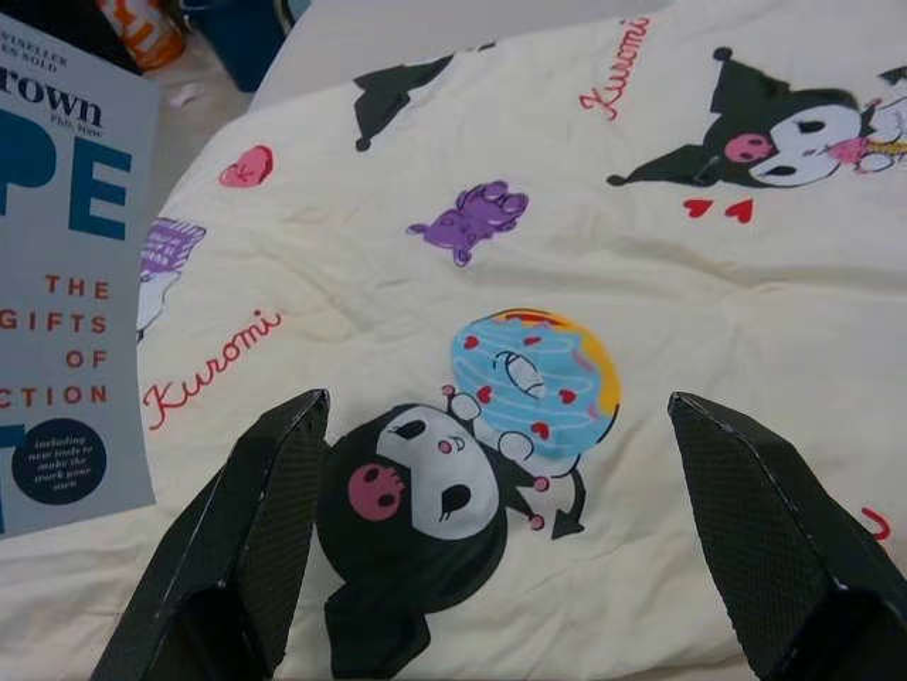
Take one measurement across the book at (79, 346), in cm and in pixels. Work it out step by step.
Real span: about 19.0 cm
Edges: (79, 51), (79, 519)
Apparent span = 519 - 51 = 468 px
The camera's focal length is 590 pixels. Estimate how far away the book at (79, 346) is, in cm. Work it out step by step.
Depth = focal length * real span / apparent span = 590 * 19.0 / 468 = 24.0 cm
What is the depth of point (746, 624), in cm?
8.4
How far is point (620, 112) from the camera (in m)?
0.585
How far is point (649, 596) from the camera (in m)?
0.348
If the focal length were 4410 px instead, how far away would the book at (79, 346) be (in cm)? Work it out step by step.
Depth = focal length * real span / apparent span = 4410 * 19.0 / 468 = 179.0 cm
